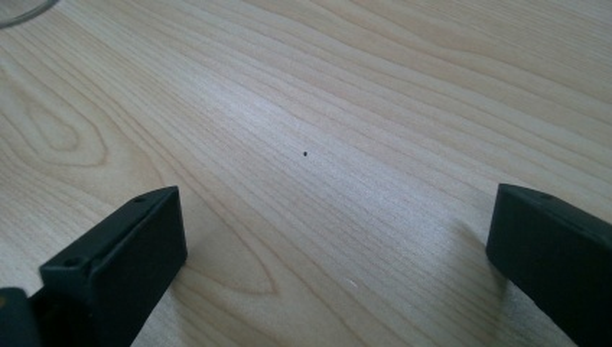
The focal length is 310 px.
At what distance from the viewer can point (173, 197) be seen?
0.079m

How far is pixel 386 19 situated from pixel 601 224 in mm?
117

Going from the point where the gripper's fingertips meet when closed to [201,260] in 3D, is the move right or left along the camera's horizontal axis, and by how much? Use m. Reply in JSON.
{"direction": "left", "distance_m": 0.041}

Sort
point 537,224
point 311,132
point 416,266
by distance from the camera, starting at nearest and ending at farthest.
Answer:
1. point 537,224
2. point 416,266
3. point 311,132

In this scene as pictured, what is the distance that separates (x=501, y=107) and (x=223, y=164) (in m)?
0.108

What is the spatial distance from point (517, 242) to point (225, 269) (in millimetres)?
78

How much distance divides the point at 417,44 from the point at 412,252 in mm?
92

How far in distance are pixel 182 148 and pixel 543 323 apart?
0.125 m

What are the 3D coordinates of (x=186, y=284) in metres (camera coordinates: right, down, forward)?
(-0.035, 0.032, 0.092)

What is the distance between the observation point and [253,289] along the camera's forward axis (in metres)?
0.092

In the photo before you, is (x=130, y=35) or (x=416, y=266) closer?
(x=416, y=266)

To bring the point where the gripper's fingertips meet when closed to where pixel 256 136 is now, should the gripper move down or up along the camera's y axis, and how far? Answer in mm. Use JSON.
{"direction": "up", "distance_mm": 22}

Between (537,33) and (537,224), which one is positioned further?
(537,33)

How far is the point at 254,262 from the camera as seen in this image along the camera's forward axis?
0.312 feet

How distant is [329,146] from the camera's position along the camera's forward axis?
113 mm

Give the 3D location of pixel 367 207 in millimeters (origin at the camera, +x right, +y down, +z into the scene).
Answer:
(21, 11, 103)

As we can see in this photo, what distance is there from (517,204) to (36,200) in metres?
0.144

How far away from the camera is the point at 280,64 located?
131 millimetres

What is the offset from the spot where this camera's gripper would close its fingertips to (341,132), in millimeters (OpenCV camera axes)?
(4, -24, 3)

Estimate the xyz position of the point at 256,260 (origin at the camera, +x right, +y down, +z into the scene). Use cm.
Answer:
(-1.5, 2.6, 9.5)

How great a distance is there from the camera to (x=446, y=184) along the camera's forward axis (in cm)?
10.6

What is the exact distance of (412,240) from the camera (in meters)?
0.098

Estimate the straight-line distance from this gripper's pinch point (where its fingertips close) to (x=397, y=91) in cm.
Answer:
5.1

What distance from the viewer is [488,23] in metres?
0.142

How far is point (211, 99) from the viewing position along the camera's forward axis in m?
0.123

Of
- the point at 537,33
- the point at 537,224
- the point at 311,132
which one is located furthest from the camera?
the point at 537,33

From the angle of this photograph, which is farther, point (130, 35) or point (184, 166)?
point (130, 35)
